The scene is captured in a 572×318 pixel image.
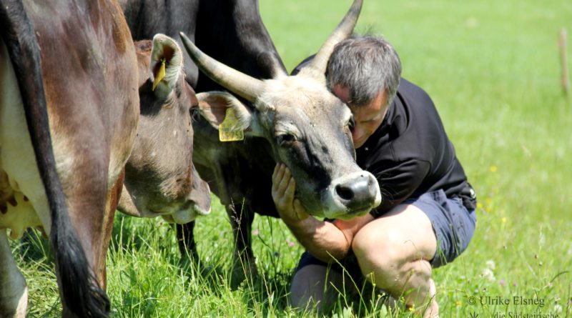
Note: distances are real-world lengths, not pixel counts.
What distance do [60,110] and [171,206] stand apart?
13.1 ft

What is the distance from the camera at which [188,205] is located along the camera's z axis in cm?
960

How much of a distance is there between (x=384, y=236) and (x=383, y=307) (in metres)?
0.70

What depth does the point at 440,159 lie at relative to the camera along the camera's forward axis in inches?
384

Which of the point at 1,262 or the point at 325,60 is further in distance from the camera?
the point at 325,60

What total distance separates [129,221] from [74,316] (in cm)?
496

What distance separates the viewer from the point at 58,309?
819 centimetres

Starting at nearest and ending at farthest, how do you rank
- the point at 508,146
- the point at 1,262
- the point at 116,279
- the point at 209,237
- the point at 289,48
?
the point at 1,262 → the point at 116,279 → the point at 209,237 → the point at 508,146 → the point at 289,48

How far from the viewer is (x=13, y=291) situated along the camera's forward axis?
743 cm

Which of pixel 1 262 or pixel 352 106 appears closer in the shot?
pixel 1 262

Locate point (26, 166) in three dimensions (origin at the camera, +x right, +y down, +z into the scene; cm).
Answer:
(-90, 2, 553)

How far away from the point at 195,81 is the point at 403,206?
205 centimetres

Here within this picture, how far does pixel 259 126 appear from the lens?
32.7ft

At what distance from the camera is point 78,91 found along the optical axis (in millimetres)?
5586

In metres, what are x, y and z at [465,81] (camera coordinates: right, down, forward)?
(4.06, -1.76, 36.25)

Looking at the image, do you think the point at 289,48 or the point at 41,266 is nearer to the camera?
the point at 41,266

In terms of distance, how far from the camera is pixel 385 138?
30.9 ft

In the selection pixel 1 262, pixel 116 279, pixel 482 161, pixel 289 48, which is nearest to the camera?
pixel 1 262

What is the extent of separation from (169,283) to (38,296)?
0.71 m

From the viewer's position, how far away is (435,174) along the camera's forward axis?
9977 mm

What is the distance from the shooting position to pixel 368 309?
9.53 metres

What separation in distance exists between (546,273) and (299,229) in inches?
84.9

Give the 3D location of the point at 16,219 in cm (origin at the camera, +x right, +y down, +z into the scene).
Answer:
(-109, 25, 651)
